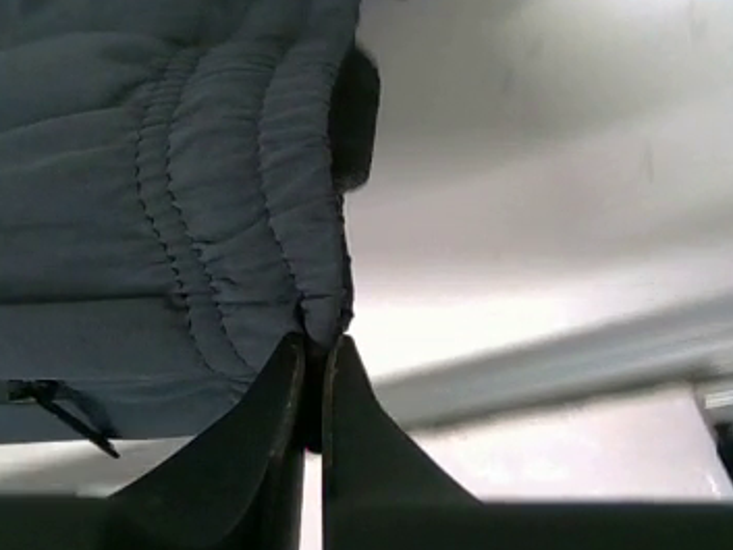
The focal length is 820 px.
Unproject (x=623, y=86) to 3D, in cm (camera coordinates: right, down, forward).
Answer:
(8.2, -6.1, 26.0)

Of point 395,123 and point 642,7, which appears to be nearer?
point 642,7

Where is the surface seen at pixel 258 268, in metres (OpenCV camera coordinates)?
(-0.023, -0.001, 0.174)

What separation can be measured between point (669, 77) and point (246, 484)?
0.22 m

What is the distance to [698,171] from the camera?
0.27 metres

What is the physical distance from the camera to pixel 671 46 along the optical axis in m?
0.25

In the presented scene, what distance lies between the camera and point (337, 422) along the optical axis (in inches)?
4.01

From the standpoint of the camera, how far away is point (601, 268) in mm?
298

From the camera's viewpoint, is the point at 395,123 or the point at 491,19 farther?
the point at 395,123

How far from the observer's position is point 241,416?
104mm

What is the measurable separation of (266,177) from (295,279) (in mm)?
22

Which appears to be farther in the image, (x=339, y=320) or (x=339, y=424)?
(x=339, y=320)

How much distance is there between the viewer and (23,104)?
0.21 metres

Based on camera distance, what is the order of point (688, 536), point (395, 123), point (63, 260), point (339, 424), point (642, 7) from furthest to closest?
1. point (395, 123)
2. point (642, 7)
3. point (63, 260)
4. point (339, 424)
5. point (688, 536)

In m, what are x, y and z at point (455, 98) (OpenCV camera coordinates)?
(0.031, -0.062, 0.286)

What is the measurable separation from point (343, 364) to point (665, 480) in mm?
245

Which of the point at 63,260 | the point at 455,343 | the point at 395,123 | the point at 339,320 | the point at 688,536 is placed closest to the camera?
the point at 688,536

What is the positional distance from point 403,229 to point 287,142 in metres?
0.17

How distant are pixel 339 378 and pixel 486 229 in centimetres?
19.7

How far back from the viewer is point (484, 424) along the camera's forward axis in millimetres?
359

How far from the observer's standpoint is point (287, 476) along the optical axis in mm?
85

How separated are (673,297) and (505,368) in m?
0.08

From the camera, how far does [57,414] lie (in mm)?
233
